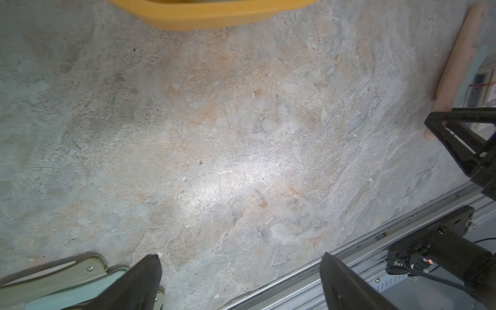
what correction lines the end effector up with the yellow storage box near x=168, y=14? horizontal and vertical
A) 0.036 m right, 0.110 m up
B) 0.036 m left, 0.110 m up
C) 0.036 m left, 0.110 m down
D) 0.036 m right, 0.110 m down
B
remaining end effector advance to the yellow storage box near x=168, y=14?
A) 0.043 m
B) 0.019 m
A
